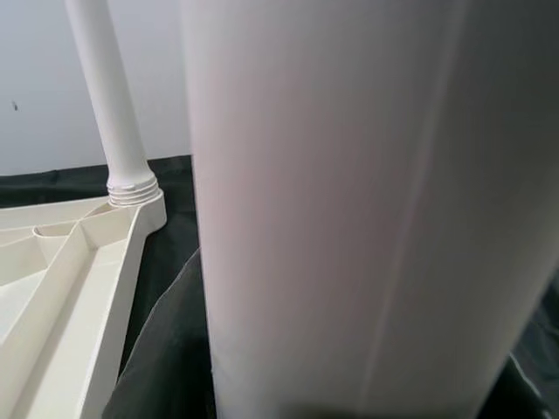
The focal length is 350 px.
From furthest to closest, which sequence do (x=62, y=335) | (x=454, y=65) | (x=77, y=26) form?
(x=77, y=26)
(x=62, y=335)
(x=454, y=65)

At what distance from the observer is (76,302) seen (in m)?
0.276

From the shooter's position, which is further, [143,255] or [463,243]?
[143,255]

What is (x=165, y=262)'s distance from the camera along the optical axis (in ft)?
1.038

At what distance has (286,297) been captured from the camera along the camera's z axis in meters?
0.060

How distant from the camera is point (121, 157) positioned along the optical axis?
0.360 meters

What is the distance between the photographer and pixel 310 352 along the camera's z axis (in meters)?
0.064

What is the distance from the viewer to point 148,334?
6.7 centimetres

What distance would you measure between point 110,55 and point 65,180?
0.279m

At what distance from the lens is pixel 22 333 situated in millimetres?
231

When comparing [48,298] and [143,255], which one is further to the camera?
[143,255]

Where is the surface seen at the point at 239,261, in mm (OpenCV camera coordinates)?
(-7, 10, 62)

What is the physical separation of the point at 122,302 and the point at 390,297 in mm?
238

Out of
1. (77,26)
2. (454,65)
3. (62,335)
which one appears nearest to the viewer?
(454,65)

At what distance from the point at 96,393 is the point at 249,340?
172 mm

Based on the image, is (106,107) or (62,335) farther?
(106,107)

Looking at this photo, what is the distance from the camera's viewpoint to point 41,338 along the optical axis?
0.785 feet

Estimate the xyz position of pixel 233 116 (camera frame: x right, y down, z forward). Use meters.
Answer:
(-0.007, -0.013, 0.053)

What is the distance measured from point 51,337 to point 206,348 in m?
0.237

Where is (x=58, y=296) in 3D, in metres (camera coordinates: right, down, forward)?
(-0.175, 0.072, 0.274)

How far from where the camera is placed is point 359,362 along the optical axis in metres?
0.064
